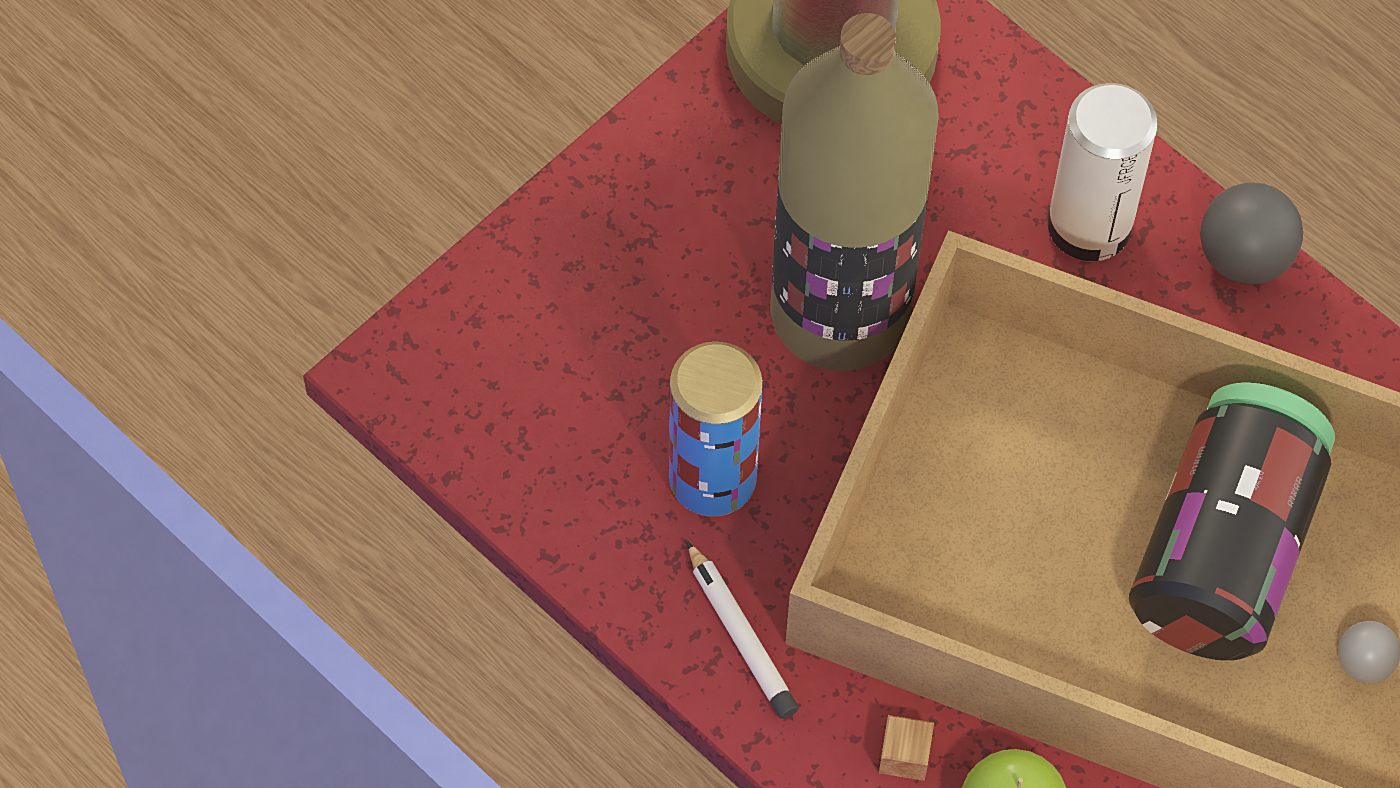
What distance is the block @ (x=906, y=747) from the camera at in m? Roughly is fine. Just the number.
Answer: 2.0
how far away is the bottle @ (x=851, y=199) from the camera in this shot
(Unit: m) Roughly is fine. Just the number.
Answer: 2.0
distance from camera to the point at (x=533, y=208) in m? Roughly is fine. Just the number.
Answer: 2.2
